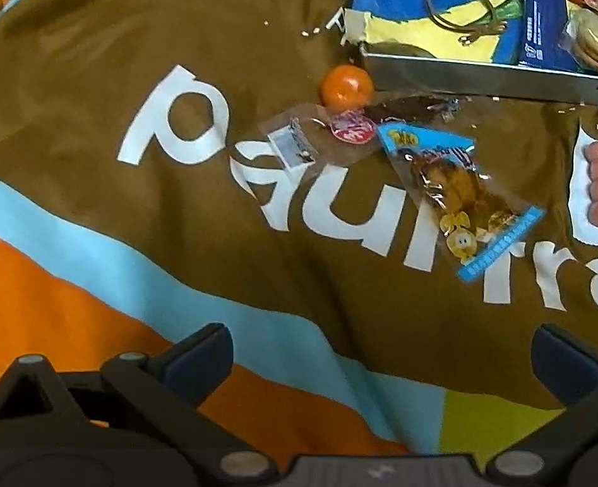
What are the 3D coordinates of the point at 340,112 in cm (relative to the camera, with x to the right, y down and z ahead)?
(2.3, -7.7, 26.7)

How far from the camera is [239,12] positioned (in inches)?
11.23

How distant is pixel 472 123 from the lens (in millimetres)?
268

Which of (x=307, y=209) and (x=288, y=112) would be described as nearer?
(x=307, y=209)

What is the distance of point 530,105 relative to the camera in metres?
0.28

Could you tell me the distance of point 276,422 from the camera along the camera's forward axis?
6.68 inches

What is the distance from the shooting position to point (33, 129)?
22.4cm

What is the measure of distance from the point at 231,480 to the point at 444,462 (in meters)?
0.03

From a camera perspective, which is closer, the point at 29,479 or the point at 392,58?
the point at 29,479

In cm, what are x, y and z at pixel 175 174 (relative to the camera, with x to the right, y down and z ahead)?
(-5.9, -3.2, 21.5)

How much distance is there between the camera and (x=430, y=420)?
162 mm

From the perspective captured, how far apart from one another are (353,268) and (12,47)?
247 millimetres

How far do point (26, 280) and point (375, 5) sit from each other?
10.79 inches

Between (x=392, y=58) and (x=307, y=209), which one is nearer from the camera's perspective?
(x=307, y=209)

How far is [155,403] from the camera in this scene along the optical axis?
0.08 meters

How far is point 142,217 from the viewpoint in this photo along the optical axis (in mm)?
198
